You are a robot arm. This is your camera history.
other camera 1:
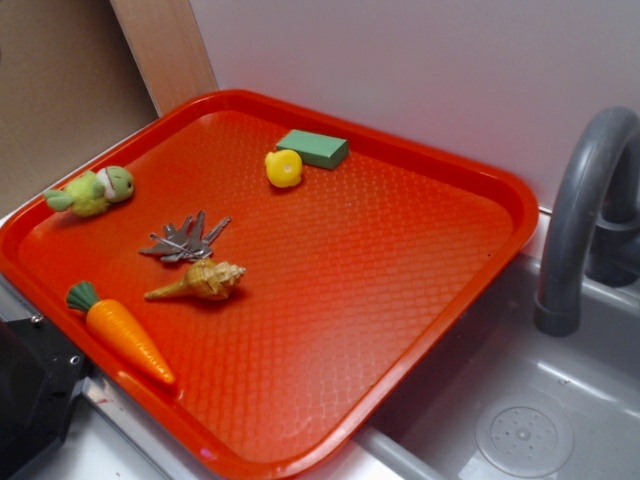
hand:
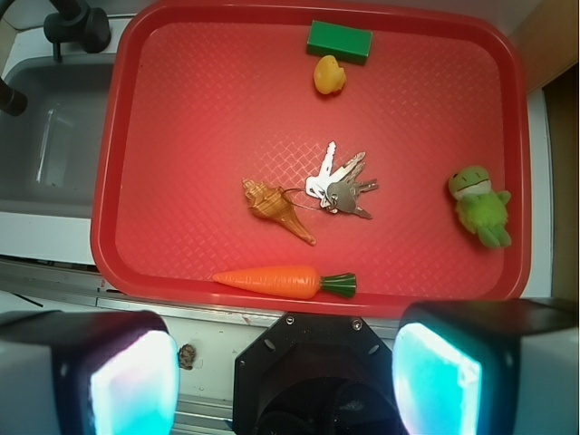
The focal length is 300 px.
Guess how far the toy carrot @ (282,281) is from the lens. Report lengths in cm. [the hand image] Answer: 26.6
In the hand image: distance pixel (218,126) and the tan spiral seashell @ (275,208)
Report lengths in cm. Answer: 10.2
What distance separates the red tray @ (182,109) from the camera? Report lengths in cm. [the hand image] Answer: 29.9
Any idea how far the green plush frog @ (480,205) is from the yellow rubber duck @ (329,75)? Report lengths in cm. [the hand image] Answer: 18.0
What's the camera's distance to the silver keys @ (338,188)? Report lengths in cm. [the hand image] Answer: 27.8
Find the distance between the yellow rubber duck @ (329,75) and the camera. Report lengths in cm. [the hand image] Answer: 27.8
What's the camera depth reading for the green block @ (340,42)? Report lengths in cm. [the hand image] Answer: 28.5
